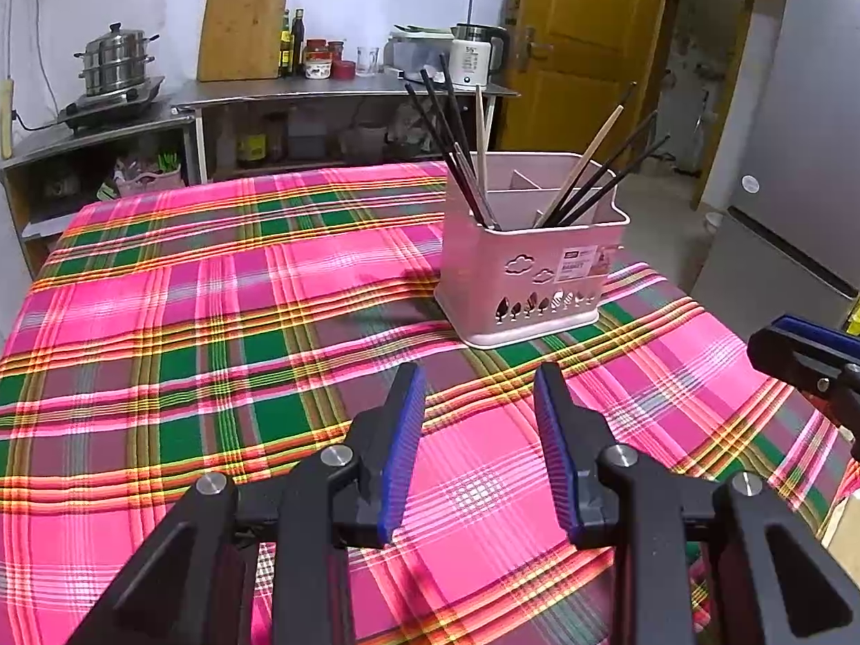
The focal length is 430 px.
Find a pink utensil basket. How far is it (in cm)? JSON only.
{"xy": [520, 282], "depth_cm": 34.1}
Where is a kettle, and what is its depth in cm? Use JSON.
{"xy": [478, 54], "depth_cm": 133.3}
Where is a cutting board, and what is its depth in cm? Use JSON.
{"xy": [244, 14], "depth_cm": 117.2}
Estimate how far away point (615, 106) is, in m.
1.94
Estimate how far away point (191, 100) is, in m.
0.97
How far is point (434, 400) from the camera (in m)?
0.30
